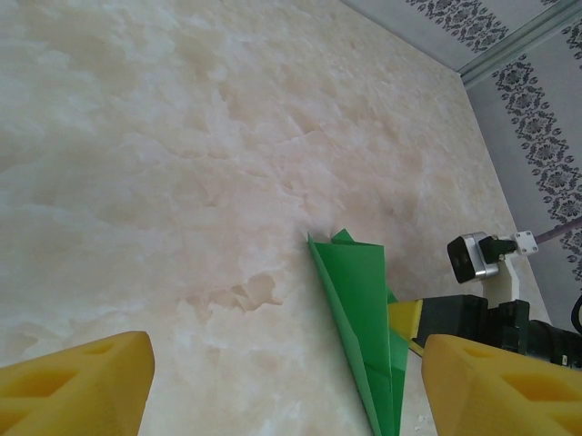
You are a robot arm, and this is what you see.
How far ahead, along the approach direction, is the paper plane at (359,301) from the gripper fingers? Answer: around 0.166 m
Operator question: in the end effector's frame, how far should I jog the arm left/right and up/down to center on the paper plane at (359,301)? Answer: right: 0.059 m and down: 0.116 m
